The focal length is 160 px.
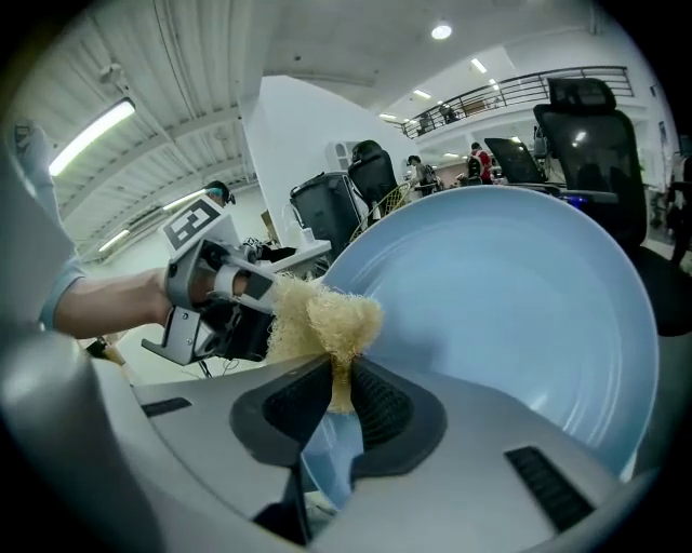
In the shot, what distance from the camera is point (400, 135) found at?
326.2cm

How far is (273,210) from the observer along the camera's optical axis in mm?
1640

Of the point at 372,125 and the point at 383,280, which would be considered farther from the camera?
the point at 372,125

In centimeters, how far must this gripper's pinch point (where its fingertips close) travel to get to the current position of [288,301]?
4.9

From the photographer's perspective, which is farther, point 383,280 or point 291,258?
point 291,258

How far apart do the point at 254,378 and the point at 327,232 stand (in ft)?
5.231

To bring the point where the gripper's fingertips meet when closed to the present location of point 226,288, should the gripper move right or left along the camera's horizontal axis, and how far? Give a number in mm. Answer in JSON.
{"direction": "left", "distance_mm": 93}

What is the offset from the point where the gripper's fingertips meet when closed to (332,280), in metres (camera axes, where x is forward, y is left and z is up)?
(0.058, 0.005, 0.047)

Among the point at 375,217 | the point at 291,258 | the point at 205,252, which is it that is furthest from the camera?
the point at 375,217

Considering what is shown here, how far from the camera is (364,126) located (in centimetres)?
265.8

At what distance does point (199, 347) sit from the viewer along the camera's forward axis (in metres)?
0.109

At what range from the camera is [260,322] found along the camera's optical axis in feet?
0.478

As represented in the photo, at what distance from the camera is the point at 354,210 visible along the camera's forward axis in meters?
1.589

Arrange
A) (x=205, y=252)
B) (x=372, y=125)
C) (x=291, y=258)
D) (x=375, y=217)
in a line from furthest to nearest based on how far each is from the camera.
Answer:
(x=372, y=125) → (x=375, y=217) → (x=291, y=258) → (x=205, y=252)

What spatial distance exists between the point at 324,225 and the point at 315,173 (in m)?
1.527

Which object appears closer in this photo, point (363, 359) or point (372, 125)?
point (363, 359)

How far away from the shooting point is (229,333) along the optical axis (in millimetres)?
140

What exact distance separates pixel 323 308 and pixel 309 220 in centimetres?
169.4

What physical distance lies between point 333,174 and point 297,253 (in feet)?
3.075

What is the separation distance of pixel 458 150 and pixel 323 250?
5.752 m

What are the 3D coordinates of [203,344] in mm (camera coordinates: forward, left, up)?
(111, 124, -61)

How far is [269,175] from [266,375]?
6.665ft

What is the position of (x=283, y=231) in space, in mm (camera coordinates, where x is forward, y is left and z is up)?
(1739, 684, 482)

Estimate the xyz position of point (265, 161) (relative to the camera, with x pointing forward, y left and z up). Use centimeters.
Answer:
(148.9, 87.7, 125.3)

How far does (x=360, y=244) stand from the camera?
0.162 m

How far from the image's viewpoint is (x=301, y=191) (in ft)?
5.062

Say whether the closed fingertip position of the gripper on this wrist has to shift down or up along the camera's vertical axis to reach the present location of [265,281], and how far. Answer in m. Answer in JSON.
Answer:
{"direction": "up", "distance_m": 0.048}
